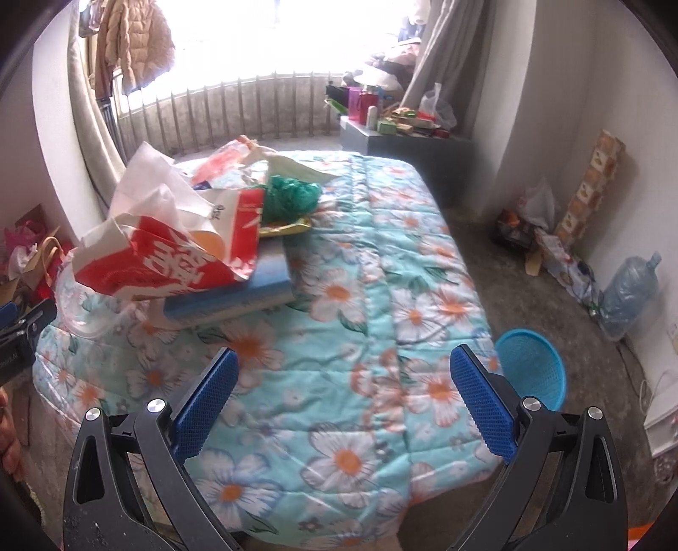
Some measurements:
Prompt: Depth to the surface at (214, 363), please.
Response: 92 mm or so.

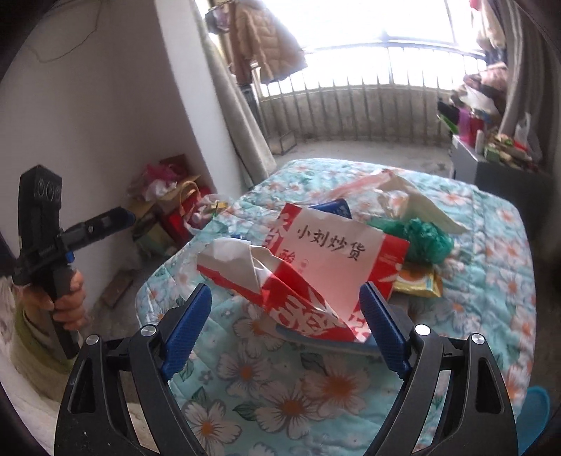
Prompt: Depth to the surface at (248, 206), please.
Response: 452 mm or so.

